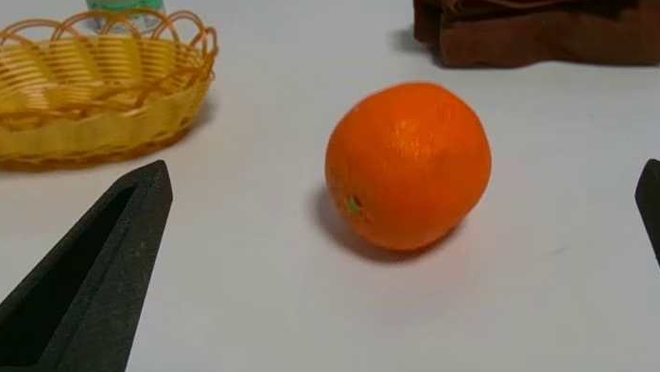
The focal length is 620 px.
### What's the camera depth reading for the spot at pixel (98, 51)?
Roughly 0.413 m.

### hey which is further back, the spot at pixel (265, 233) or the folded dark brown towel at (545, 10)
The folded dark brown towel at (545, 10).

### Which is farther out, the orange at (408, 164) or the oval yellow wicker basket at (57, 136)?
The oval yellow wicker basket.

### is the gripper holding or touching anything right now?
no, the gripper is open and isn't holding anything.

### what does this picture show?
an orange sits on a white surface between two dark gripper fingers, with a yellow wicker basket and a folded brown cloth behind it.

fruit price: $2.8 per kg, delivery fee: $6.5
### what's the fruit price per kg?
the fruit price is $2.8 per kg.

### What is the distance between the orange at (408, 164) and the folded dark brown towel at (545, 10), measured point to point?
Roughly 0.233 m.

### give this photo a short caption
an orange between open gripper fingers

